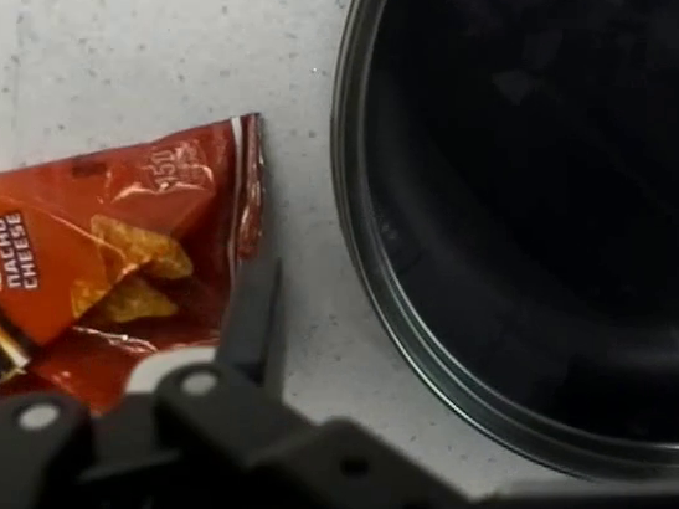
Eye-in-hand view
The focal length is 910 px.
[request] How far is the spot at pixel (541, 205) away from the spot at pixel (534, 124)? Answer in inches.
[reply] Approx. 1.3 inches.
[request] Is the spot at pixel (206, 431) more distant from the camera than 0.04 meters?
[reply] Yep.
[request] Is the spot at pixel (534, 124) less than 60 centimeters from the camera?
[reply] Yep.
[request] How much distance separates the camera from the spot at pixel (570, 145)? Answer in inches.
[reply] Approx. 12.8 inches.
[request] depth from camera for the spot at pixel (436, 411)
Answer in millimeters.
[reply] Approx. 388 millimeters.
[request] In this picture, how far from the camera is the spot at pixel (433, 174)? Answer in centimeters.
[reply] Approx. 32.3 centimeters.
